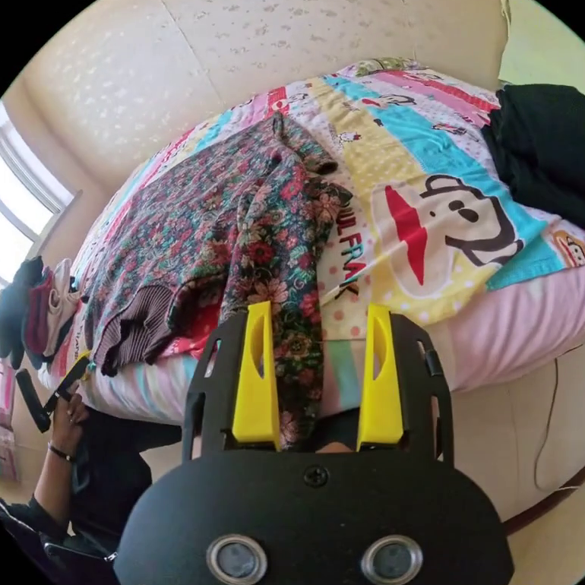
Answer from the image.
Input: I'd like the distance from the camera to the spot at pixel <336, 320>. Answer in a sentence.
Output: Measured from the camera, the spot at pixel <336, 320> is 19.3 cm away.
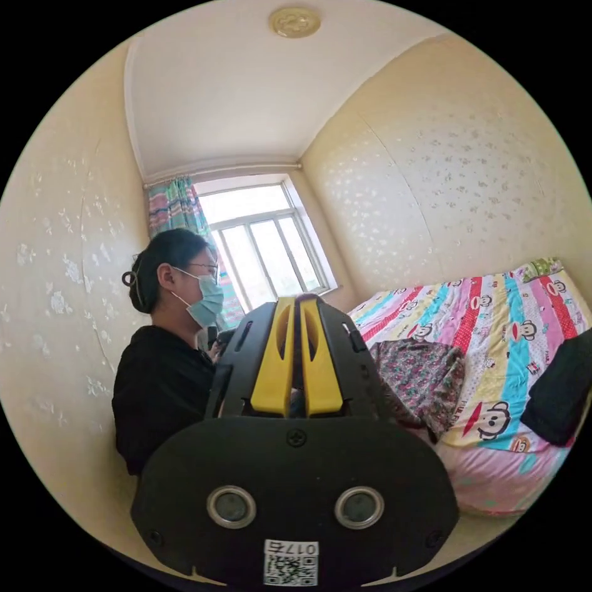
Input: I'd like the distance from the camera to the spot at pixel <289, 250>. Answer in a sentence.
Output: Measured from the camera, the spot at pixel <289, 250> is 262.9 cm away.
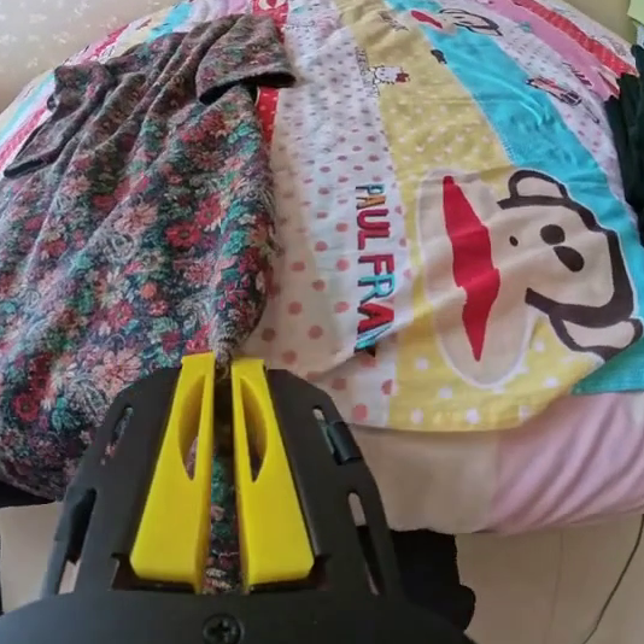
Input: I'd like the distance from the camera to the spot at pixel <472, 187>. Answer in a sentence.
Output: Measured from the camera, the spot at pixel <472, 187> is 28.8 cm away.
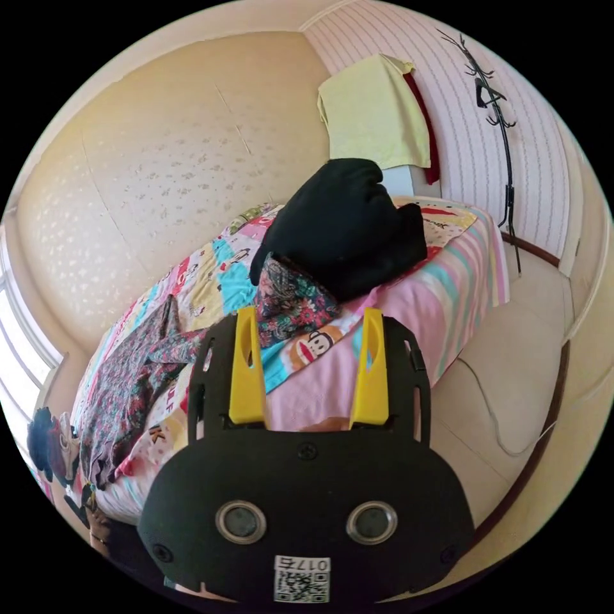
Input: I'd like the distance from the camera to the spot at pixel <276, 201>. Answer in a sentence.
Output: Measured from the camera, the spot at pixel <276, 201> is 155.7 cm away.
